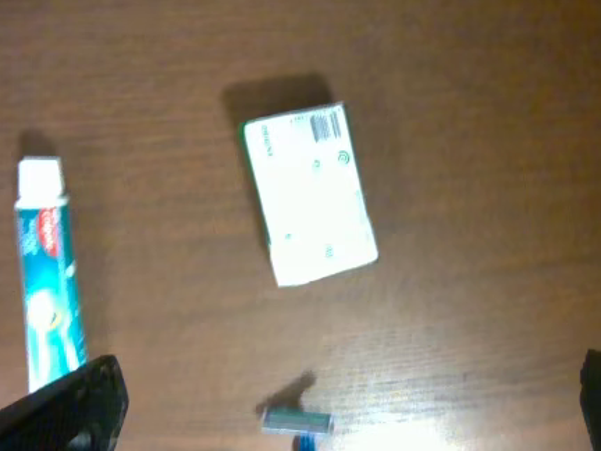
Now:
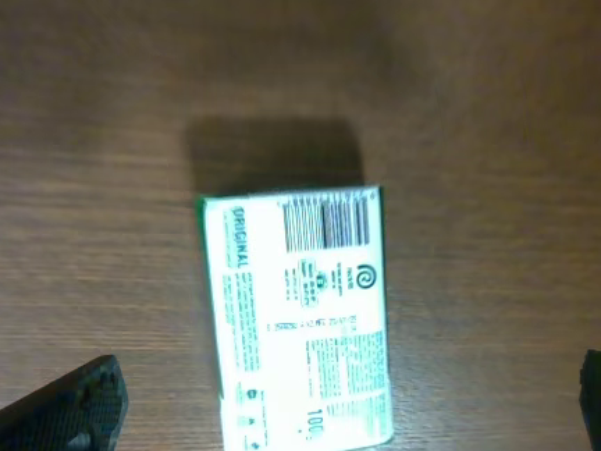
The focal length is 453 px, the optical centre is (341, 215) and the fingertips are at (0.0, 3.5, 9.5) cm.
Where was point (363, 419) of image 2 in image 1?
[358, 245]
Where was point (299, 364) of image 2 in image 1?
[314, 212]
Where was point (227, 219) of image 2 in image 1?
[258, 133]
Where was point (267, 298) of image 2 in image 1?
[288, 175]
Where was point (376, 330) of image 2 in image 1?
[355, 189]
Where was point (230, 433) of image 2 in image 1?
[277, 263]
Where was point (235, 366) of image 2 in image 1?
[275, 221]
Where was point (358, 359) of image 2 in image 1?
[348, 207]
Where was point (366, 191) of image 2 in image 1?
[335, 107]
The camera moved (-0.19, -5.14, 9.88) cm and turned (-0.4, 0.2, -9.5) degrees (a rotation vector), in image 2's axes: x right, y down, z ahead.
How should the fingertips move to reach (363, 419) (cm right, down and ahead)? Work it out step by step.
In image 1: (358, 245)
Lens distortion: small
With the camera's turn undone = (358, 245) rotated by (0.4, -0.2, 9.5) degrees = (351, 244)
Parallax in y = 244 − 419 = -175 px
Pixels from centre = 244 − 215 = 29 px
Depth = (focal length × move down − pixels from centre × move ahead) / parallax = (453 × (-5.14) − 29 × 9.88) / (-175) = (-2328.42 − 286.52) / (-175) = -2614.94 / (-175) = 14.9 cm
Right of the camera = (x − centre x) × depth / focal length = (363 − 341) × 14.9 / 453 = 0.7 cm
Down from the camera = (y − centre y) × depth / focal length = (419 − 215) × 14.9 / 453 = 6.7 cm
From the fingertips = (right, down, depth) − fingertips = (0.7, 6.7, 14.9) − (0.0, 3.5, 9.5) = (0.7, 3.2, 5.4) cm
Would closing now pinch that exact spot? no
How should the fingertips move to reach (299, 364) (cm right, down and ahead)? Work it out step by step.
In image 1: (314, 212)
Lens distortion: small
With the camera's turn undone = (314, 212) rotated by (0.4, -0.2, 9.5) degrees = (314, 204)
Parallax in y = 204 − 364 = -160 px
Pixels from centre = 204 − 215 = -11 px
Depth = (focal length × move down − pixels from centre × move ahead) / parallax = (453 × (-5.14) − (-11) × 9.88) / (-160) = (-2328.42 − (-108.68)) / (-160) = -2219.74 / (-160) = 13.9 cm
Right of the camera = (x − centre x) × depth / focal length = (299 − 341) × 13.9 / 453 = -1.3 cm
Down from the camera = (y − centre y) × depth / focal length = (364 − 215) × 13.9 / 453 = 4.6 cm
From the fingertips = (right, down, depth) − fingertips = (-1.3, 4.6, 13.9) − (0.0, 3.5, 9.5) = (-1.3, 1.1, 4.4) cm
Would closing now pinch that exact spot? no
